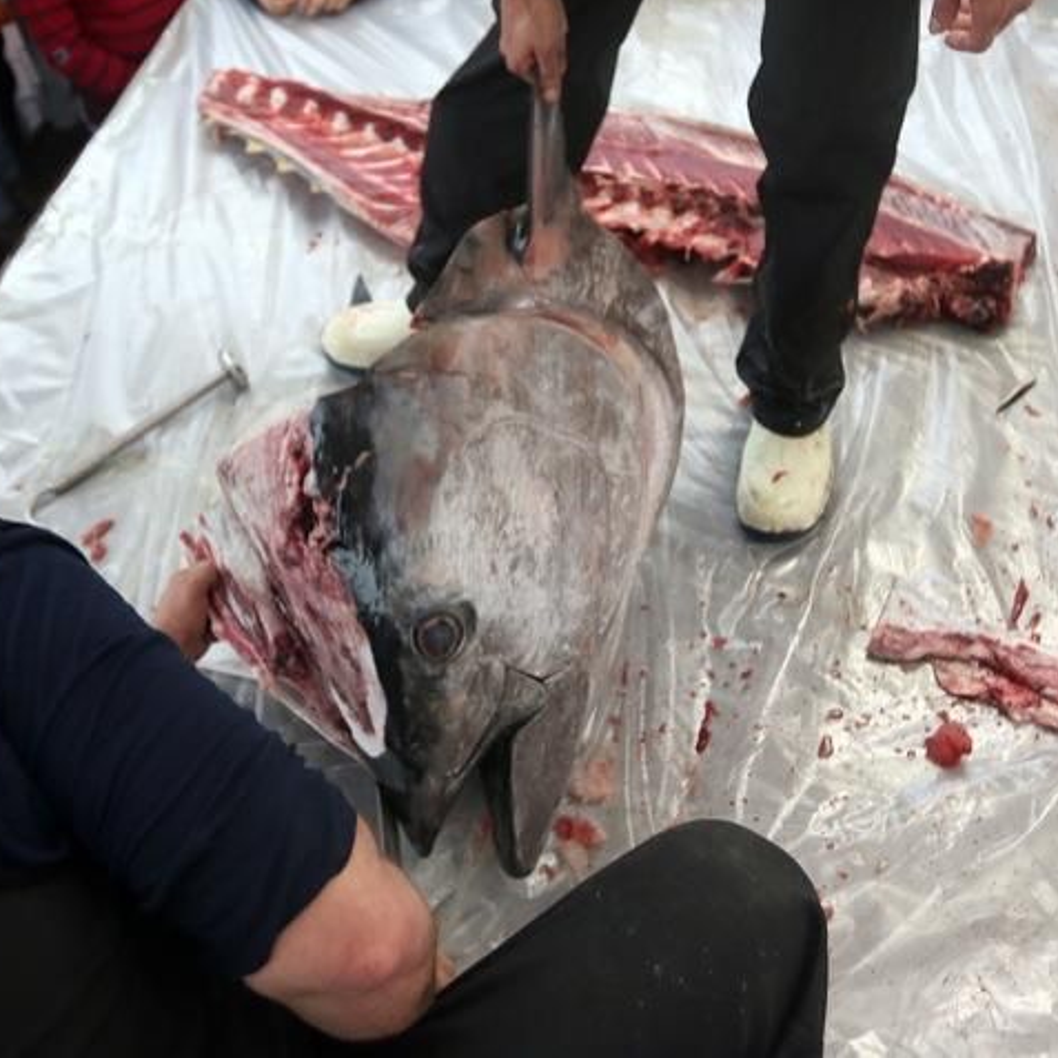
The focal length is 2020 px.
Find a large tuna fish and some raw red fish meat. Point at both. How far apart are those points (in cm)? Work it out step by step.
Large tuna fish: at (469, 520), depth ≈ 201.3 cm
Raw red fish meat: at (639, 196), depth ≈ 279.0 cm
Gap across the image ≈ 47.5 cm
Depth gap = 279.0 − 201.3 = 77.7 cm
Distance = √(gap across the image² + depth gap²) = √(47.5² + 77.7²) = 91.1 cm
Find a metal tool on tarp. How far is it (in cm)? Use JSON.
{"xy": [145, 429], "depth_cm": 259.5}
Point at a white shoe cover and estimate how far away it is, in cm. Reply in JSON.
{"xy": [784, 482], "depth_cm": 243.6}
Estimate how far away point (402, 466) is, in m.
2.015
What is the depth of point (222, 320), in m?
2.745
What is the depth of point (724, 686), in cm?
234.6
